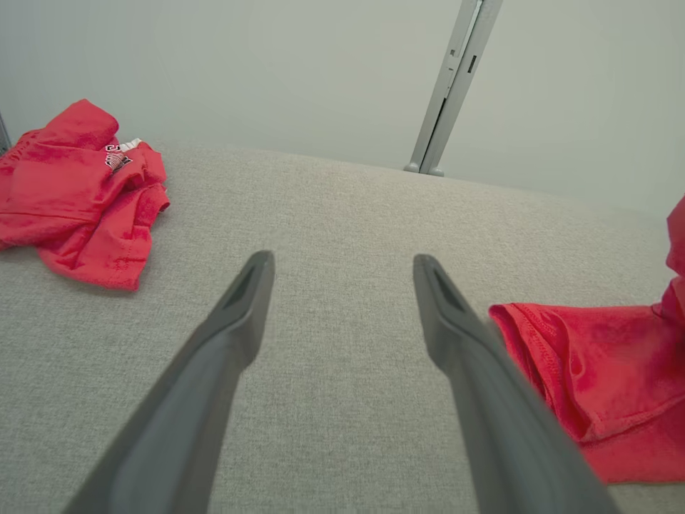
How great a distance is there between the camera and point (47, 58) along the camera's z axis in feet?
2.153

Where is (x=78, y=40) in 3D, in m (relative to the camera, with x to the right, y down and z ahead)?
(-0.526, -0.433, 0.642)

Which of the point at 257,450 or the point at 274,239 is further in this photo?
the point at 274,239

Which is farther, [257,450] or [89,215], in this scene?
[89,215]

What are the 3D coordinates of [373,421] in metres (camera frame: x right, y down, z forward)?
(0.019, 0.102, 0.218)

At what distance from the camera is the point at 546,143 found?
847 millimetres

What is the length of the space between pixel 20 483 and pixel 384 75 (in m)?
0.806

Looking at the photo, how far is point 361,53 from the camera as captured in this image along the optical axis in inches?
27.69

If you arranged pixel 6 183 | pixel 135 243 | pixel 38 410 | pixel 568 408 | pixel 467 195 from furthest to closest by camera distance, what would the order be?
pixel 467 195 → pixel 6 183 → pixel 135 243 → pixel 568 408 → pixel 38 410

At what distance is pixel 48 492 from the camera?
0.162 meters

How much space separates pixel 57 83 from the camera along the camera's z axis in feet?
2.258

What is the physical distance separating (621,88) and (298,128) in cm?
73.9

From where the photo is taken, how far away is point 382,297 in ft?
0.948

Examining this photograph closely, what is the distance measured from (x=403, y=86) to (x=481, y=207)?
17.23 inches

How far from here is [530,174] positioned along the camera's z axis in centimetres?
90.1

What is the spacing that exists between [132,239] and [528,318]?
0.311 metres

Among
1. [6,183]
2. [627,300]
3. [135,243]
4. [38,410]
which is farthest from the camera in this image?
[627,300]

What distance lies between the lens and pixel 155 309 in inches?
9.44

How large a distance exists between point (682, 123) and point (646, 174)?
0.460ft

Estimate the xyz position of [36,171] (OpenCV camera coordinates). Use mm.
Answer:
(-252, -70, 269)

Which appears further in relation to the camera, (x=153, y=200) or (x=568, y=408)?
(x=153, y=200)

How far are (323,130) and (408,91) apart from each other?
0.209 metres

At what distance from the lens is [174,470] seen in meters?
0.055
